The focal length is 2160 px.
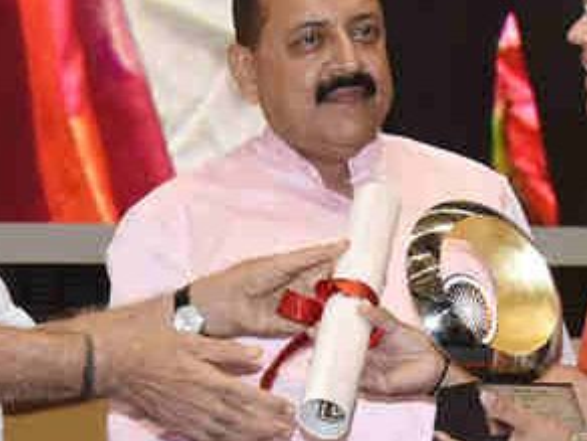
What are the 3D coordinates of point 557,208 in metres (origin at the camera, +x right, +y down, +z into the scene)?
(0.63, -0.03, 5.12)

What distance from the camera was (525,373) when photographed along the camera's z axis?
9.38 ft

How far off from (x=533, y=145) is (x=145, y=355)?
277 centimetres

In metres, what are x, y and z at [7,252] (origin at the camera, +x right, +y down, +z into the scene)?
(-0.63, 0.07, 4.74)

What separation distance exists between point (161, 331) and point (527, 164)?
2.71 metres

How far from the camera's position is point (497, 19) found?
16.9 feet

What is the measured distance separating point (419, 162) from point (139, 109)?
1589 mm

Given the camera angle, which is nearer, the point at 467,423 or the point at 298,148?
the point at 467,423

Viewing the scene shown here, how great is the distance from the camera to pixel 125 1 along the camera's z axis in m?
4.95

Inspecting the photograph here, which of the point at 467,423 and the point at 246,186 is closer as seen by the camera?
the point at 467,423

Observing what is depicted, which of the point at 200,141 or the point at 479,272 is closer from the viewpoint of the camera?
the point at 479,272

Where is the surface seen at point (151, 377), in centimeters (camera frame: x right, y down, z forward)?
(-16, 18, 247)

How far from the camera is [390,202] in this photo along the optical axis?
2.70 meters

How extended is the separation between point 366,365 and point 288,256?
0.79 ft

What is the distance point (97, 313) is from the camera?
279cm

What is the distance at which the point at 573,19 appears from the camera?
5169 mm

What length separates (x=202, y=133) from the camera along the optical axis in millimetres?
4935

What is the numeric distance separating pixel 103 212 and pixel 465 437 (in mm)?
2257

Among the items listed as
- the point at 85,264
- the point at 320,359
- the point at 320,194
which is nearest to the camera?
the point at 320,359

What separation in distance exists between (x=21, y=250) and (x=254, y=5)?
1432 mm

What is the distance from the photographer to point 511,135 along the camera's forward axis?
510 centimetres

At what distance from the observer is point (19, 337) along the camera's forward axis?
2.42 m

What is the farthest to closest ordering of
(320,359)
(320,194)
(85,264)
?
(85,264), (320,194), (320,359)
